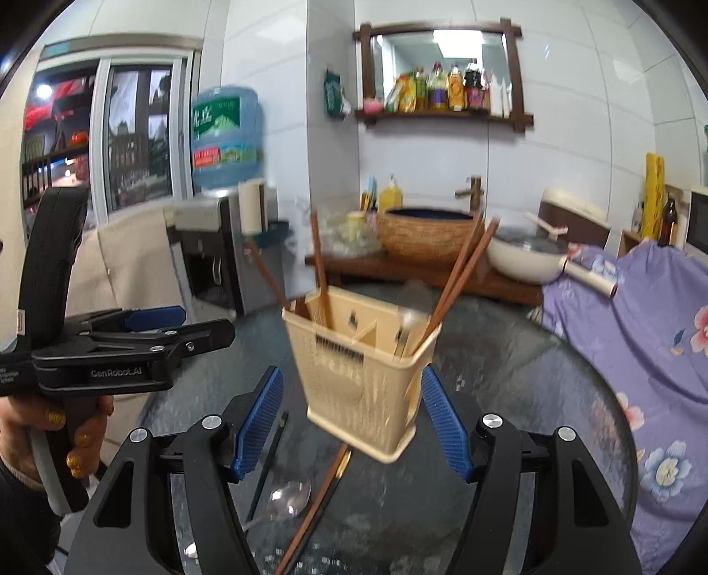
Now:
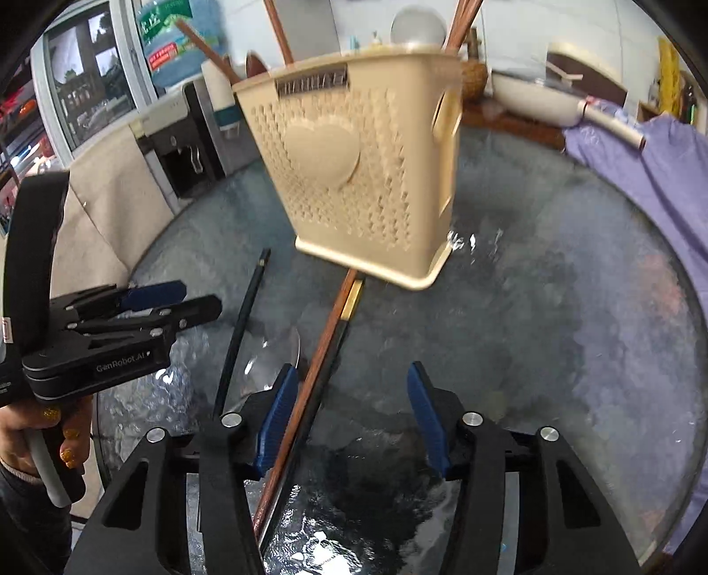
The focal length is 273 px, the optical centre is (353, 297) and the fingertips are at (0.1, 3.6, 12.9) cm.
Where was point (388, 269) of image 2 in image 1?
[369, 446]
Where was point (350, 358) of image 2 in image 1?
[340, 501]
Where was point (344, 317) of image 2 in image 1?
[338, 474]
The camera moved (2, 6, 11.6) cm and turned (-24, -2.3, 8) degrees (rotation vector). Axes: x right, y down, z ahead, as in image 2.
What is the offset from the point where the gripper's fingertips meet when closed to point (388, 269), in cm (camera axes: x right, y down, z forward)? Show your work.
Match in image 1: (369, 446)
Lens distortion: too large to triangulate
Depth by eye ≈ 19.9 cm
Right of the camera = (x - centre x) · depth / focal length = (388 - 353) · 19.9 / 273 = 2.6 cm
Down from the camera = (y - centre y) · depth / focal length = (269 - 297) · 19.9 / 273 = -2.0 cm
From the fingertips = (right, down, depth) - fingertips = (2.6, -2.0, 19.9) - (0.1, 3.6, 12.9) = (2.5, -5.6, 7.0) cm
Between the fingers? no
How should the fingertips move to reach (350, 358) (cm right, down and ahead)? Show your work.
Match in image 1: (340, 501)
Lens distortion: too large to triangulate
Depth by eye ≈ 16.9 cm
Right of the camera = (x - centre x) · depth / focal length = (350 - 353) · 16.9 / 273 = -0.2 cm
Down from the camera = (y - centre y) · depth / focal length = (358 - 297) · 16.9 / 273 = 3.8 cm
From the fingertips = (right, down, depth) - fingertips = (-0.2, 3.8, 16.9) - (0.1, 3.6, 12.9) = (-0.3, 0.2, 4.0) cm
Between the fingers? no
